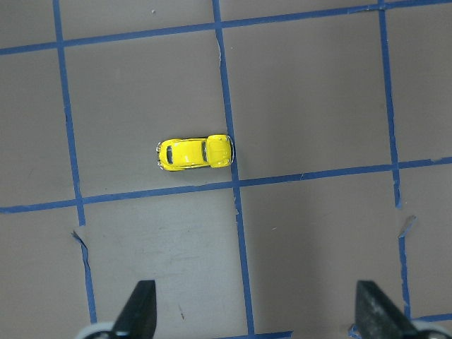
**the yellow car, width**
Something like 4.1 centimeters.

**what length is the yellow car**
It comes to about 11.2 centimeters.

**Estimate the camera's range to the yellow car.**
Estimated at 45.9 centimeters.

